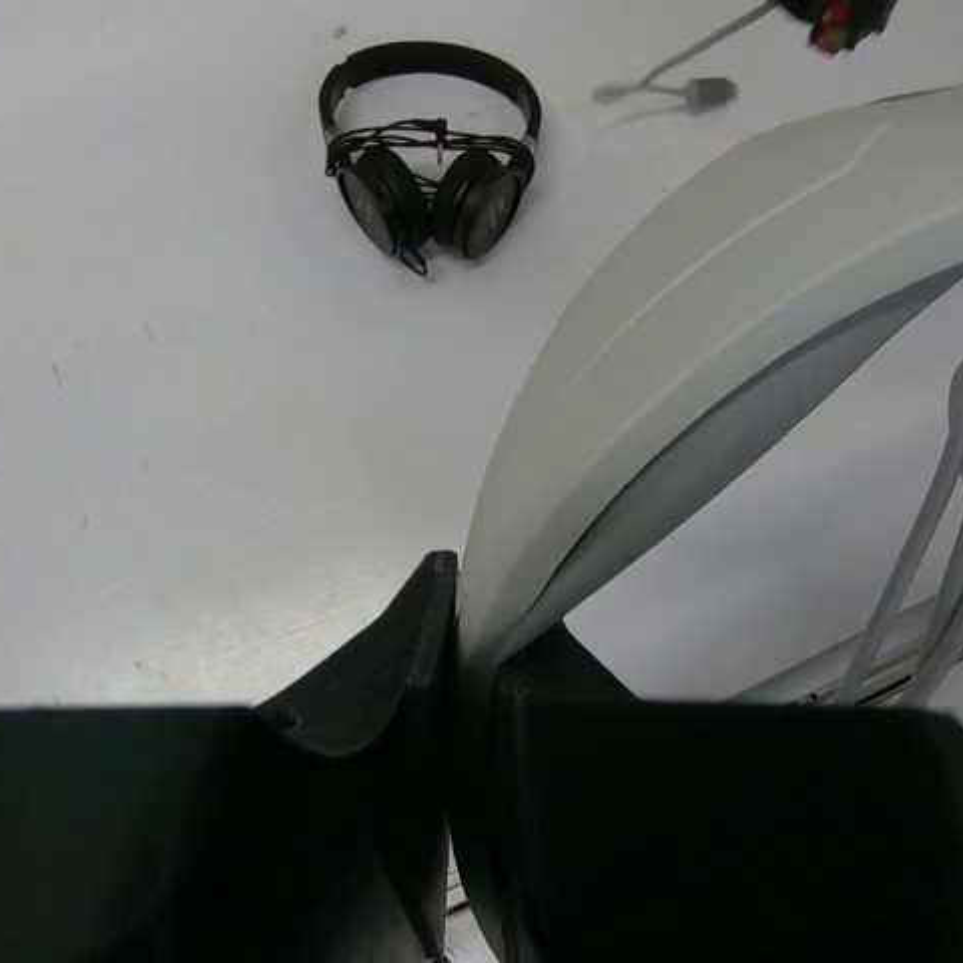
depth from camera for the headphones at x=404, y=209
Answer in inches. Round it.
20 in.
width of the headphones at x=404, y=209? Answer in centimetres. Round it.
14 cm.
